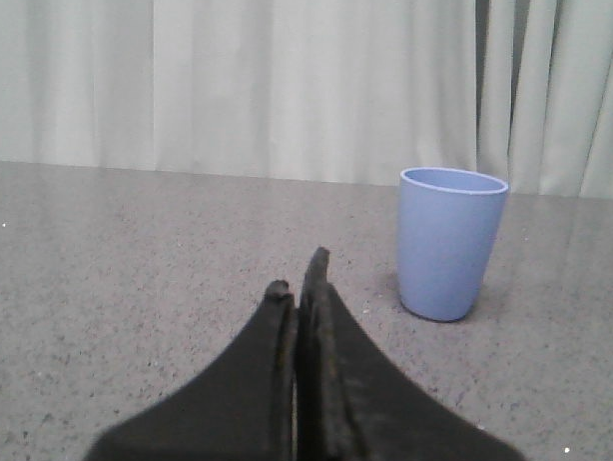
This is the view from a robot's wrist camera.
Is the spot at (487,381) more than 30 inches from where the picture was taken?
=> no
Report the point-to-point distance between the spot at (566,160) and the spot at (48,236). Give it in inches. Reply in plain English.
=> distance from the spot at (566,160) to the spot at (48,236) is roughly 29.7 inches
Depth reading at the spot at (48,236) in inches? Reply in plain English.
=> Relative to the camera, the spot at (48,236) sits at a depth of 19.4 inches.
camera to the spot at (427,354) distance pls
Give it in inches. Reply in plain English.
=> From the look of it, the spot at (427,354) is 13.3 inches from the camera.
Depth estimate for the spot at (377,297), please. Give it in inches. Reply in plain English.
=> The scene depth at the spot at (377,297) is 16.4 inches.
